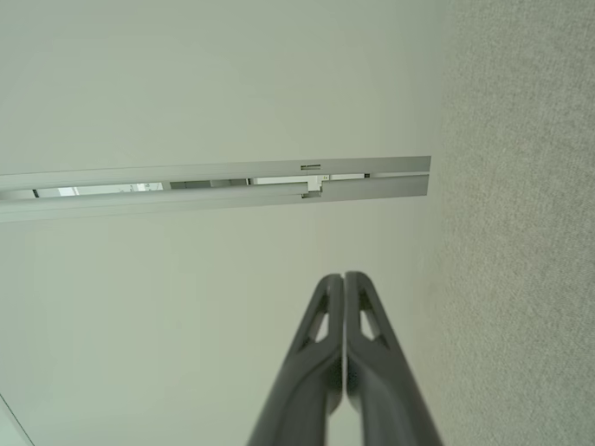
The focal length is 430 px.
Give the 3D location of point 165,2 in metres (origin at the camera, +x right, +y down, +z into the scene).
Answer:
(-0.187, -0.318, 0.651)

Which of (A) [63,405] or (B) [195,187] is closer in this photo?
(B) [195,187]

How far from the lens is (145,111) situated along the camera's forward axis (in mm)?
725

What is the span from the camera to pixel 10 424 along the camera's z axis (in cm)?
107.9

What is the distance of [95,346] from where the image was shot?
3.157 ft

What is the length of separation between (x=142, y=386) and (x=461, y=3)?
1.013 m

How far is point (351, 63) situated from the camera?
68.3 cm

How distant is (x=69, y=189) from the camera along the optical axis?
2.595 feet

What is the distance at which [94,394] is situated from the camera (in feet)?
3.390

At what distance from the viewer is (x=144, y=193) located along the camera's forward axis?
2.600 feet

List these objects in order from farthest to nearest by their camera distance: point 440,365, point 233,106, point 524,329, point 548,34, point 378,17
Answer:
1. point 233,106
2. point 378,17
3. point 440,365
4. point 524,329
5. point 548,34

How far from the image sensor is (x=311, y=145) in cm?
74.6

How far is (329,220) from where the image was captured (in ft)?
2.659

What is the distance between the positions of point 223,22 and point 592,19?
57.7 cm

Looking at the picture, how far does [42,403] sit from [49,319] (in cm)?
27.8

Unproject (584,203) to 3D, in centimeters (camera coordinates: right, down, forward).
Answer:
(12.8, -0.9, 18.2)

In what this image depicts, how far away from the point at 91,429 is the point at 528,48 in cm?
124.4

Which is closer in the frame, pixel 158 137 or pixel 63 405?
pixel 158 137

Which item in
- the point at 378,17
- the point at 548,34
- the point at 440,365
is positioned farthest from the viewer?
the point at 378,17

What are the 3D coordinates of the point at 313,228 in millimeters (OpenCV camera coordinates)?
(33, 11, 820)

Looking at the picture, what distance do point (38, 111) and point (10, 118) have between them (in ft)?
0.164

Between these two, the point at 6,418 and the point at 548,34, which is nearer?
the point at 548,34

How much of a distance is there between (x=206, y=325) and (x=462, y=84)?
2.494 feet
